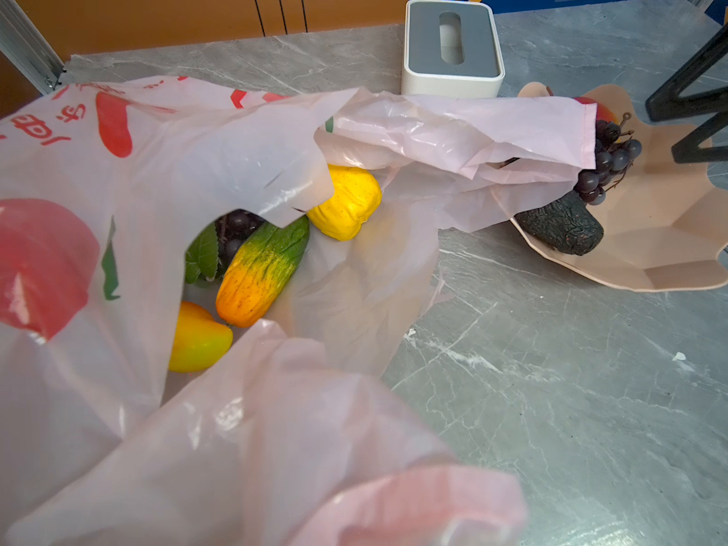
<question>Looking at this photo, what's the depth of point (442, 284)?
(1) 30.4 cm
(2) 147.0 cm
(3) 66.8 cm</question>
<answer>1</answer>
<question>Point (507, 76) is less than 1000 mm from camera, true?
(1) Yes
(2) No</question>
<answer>1</answer>
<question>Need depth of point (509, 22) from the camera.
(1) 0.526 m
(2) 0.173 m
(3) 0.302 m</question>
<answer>1</answer>
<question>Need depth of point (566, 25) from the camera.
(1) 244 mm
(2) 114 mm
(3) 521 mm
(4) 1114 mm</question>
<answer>3</answer>
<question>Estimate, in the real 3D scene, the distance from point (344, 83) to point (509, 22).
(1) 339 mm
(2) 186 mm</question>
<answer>1</answer>
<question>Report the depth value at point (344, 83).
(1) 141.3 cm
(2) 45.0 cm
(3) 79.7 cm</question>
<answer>2</answer>
